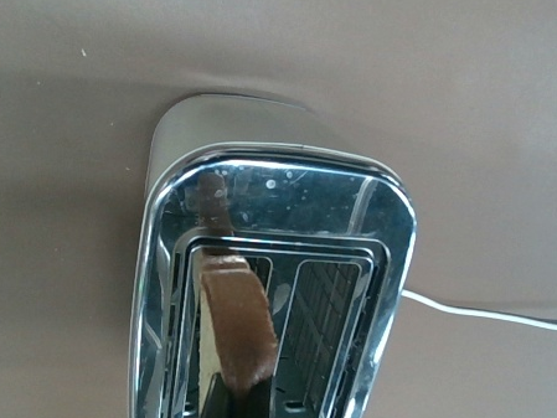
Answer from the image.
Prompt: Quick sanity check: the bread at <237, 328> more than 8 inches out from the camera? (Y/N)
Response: N.

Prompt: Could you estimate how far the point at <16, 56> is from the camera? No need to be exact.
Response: 14 inches.

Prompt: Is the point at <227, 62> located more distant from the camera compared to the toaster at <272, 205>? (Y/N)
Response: Y.

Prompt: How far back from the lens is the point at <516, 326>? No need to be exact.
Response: 23 inches.

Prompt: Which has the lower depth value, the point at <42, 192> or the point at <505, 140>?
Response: The point at <42, 192>.

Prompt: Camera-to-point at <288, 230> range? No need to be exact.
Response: 10 inches.

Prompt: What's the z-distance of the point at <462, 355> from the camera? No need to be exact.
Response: 22 inches.

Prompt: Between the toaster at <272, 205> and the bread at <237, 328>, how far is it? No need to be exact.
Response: 4 inches.

